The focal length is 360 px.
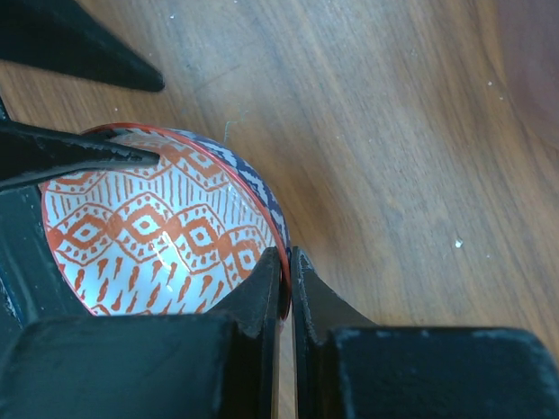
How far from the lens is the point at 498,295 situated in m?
0.233

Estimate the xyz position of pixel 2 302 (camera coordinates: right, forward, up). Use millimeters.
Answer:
(-231, 298, -78)

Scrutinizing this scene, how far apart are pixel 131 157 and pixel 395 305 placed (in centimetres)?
19.8

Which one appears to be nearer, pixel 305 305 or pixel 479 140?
pixel 305 305

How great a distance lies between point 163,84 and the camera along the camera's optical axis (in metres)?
0.147

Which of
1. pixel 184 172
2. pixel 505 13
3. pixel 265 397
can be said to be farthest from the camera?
pixel 505 13

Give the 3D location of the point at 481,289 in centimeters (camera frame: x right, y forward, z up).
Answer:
(13.7, 23.5, -5.5)

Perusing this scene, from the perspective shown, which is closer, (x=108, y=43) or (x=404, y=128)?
(x=108, y=43)

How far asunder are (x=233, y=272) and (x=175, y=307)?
37 mm

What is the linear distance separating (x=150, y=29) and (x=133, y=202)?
0.492 ft

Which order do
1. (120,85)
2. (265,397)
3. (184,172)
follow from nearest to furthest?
(265,397)
(120,85)
(184,172)

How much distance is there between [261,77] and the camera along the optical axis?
24.5cm

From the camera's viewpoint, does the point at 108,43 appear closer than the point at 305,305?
No

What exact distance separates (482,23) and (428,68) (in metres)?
0.040

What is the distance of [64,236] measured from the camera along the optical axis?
17.0 cm

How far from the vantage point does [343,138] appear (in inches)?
9.45

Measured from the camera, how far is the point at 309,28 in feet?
0.773

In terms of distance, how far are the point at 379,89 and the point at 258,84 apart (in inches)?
3.22

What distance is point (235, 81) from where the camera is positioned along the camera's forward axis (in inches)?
9.79

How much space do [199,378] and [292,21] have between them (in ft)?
0.821

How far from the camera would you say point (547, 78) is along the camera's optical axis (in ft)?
0.697

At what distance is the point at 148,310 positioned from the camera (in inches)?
7.23

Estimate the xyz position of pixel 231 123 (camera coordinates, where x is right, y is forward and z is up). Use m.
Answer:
(-0.034, 0.253, 0.061)
